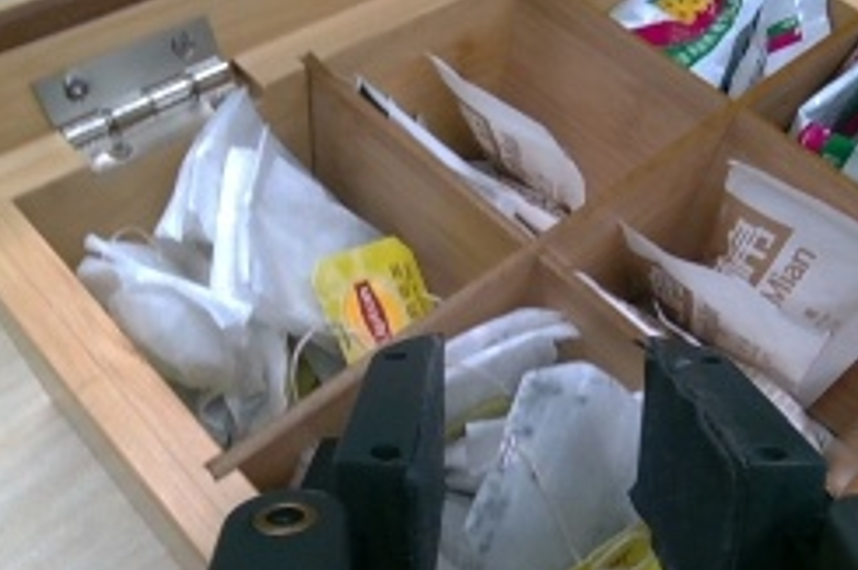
> Quick check: width of the metal hinge located at (131, 96), in millimeters?
19mm
